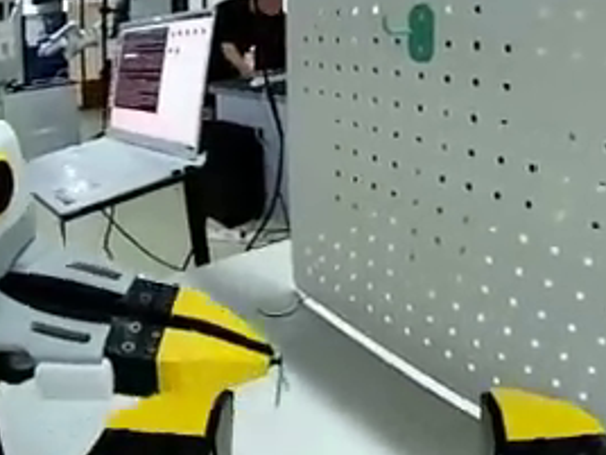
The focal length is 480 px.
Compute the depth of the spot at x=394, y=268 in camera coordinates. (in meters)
0.431 m, roughly.
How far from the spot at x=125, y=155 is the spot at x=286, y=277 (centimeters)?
Approximately 40.6 cm.
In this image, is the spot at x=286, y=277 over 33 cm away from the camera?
Yes.
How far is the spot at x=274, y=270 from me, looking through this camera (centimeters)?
Its depth is about 66.0 cm.
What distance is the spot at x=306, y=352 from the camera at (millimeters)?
Maybe 496 mm.
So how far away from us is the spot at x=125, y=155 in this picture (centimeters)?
The camera is 83.1 cm from the spot at x=125, y=155.
